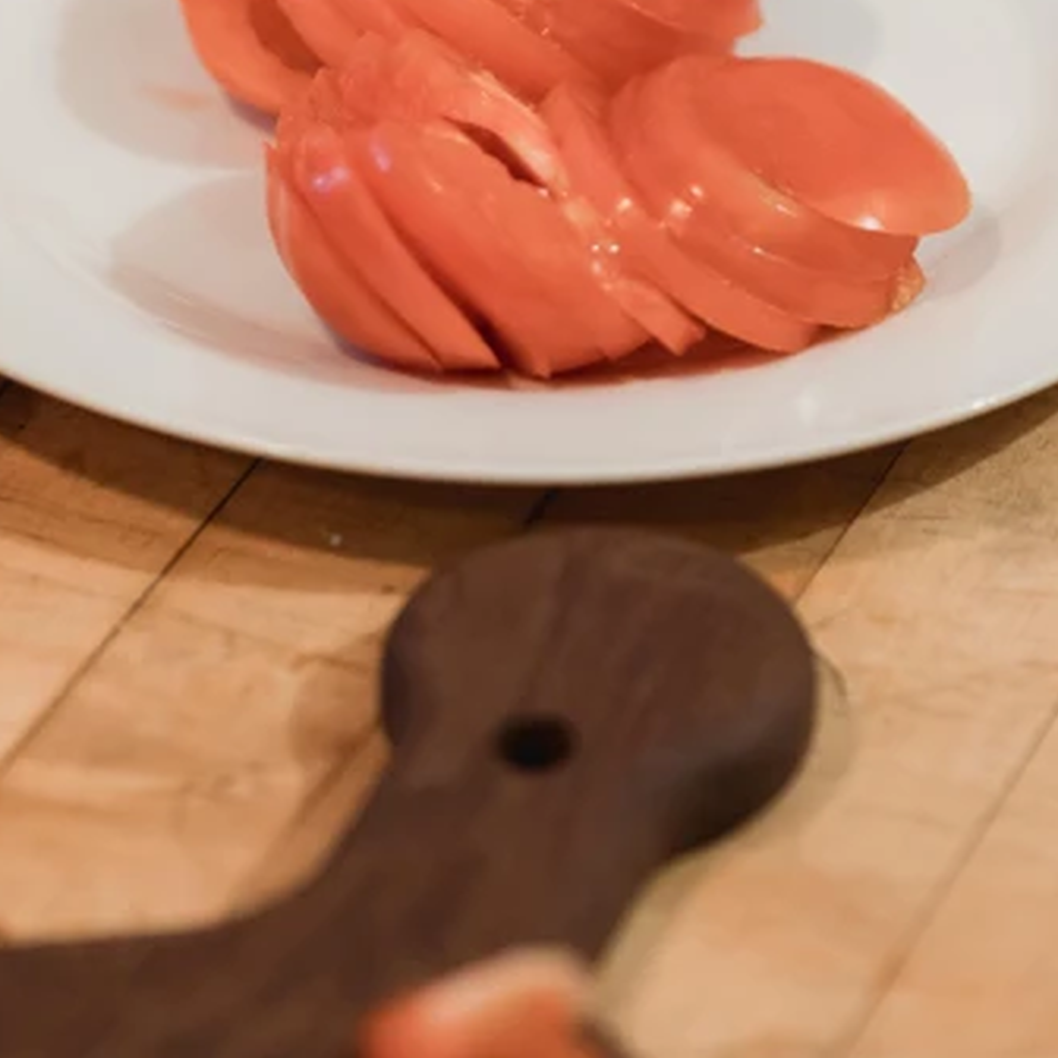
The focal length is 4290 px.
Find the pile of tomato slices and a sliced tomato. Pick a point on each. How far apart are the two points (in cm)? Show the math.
Pile of tomato slices: pixel (555, 99), depth ~ 74.0 cm
Sliced tomato: pixel (829, 143), depth ~ 73.3 cm
Difference in the image plane ~ 4.7 cm
Depth difference = 74.0 - 73.3 = 0.7 cm
Straight-line distance = sqrt(difference in the image plane**2 + depth difference**2) = sqrt(4.7**2 + 0.7**2) = 4.8 cm
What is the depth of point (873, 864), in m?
0.688
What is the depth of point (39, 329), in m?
0.743
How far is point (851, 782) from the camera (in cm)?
70.1
